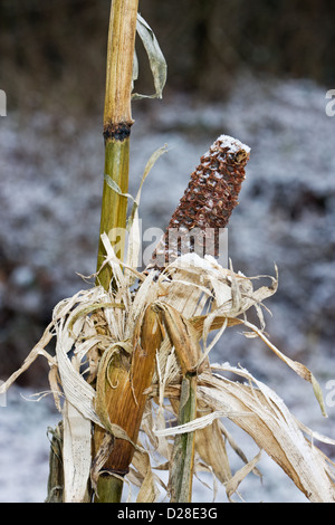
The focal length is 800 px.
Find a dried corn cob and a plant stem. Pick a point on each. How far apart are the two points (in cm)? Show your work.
Dried corn cob: at (204, 203), depth ≈ 63.2 cm
Plant stem: at (184, 445), depth ≈ 59.5 cm
Difference in the image plane ≈ 18.3 cm
Depth difference = 63.2 − 59.5 = 3.7 cm
Total distance = √(difference in the image plane² + depth difference²) = √(18.3² + 3.7²) = 18.7 cm
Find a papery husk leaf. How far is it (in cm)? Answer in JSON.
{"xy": [76, 455], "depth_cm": 62.8}
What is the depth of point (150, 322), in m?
0.623
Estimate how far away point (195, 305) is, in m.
0.658
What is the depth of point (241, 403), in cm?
65.8
